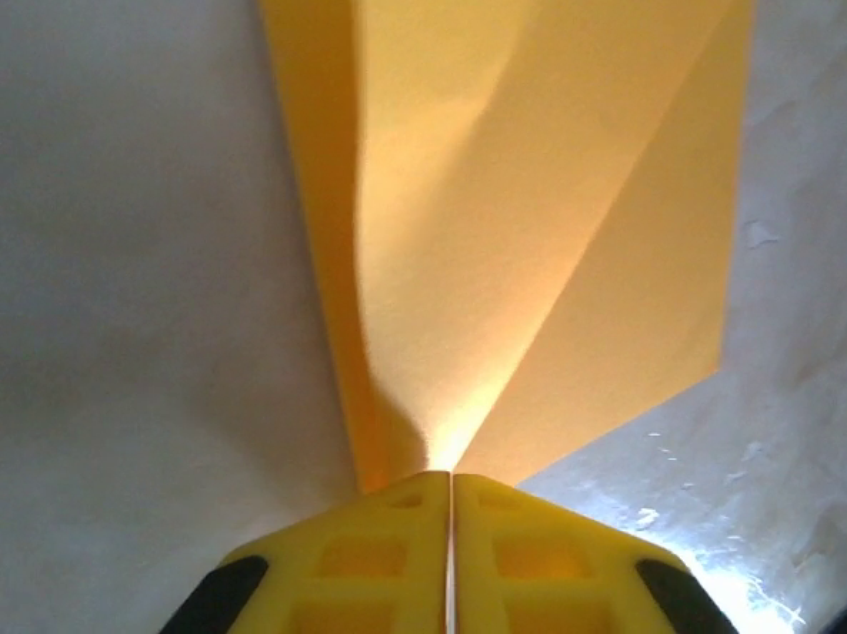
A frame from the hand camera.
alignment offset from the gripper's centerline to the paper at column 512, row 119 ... right: 9 mm, up: 59 mm
